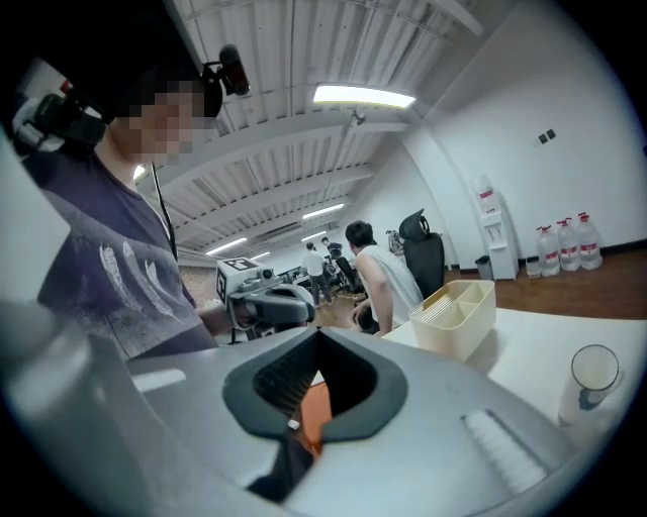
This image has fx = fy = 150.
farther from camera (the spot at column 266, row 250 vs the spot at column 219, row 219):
the spot at column 266, row 250
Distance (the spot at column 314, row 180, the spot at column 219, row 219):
222.7 centimeters
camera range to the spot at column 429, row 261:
75.3 centimeters
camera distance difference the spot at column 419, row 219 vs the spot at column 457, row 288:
44.9 centimeters
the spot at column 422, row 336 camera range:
30.8 centimeters
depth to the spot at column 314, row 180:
316.3 centimeters
